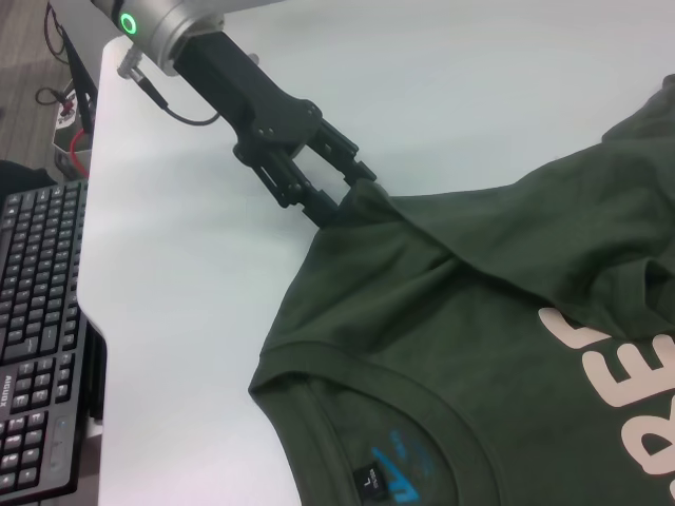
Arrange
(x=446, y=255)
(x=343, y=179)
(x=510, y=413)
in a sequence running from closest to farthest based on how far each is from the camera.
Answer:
(x=510, y=413), (x=446, y=255), (x=343, y=179)

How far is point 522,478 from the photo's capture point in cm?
31.8

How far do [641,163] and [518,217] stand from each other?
93 mm

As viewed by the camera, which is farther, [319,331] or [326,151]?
[326,151]

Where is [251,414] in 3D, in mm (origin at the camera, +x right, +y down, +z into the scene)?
(-53, 91, 366)

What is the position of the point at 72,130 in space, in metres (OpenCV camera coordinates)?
(-0.748, -0.344, 1.778)

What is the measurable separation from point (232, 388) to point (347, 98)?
307 mm

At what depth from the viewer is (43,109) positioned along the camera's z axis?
2090 millimetres

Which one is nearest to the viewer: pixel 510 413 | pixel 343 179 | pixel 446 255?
pixel 510 413

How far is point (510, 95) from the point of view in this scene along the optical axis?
1.807ft

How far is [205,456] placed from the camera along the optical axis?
0.352 m

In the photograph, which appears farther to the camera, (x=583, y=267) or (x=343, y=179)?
(x=343, y=179)

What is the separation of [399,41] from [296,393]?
409mm

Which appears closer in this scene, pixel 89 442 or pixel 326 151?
pixel 326 151

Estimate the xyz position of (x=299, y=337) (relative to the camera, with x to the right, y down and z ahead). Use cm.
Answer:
(-2.7, 4.9, 37.9)

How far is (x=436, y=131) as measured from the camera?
0.530 m

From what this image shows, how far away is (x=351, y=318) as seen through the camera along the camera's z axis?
15.11 inches

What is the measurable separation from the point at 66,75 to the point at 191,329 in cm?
213.5

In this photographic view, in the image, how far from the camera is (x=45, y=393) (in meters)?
0.608

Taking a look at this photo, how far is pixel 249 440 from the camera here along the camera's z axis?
355mm

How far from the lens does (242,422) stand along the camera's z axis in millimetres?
363

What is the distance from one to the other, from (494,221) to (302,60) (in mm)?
310

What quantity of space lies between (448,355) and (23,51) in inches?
100.14
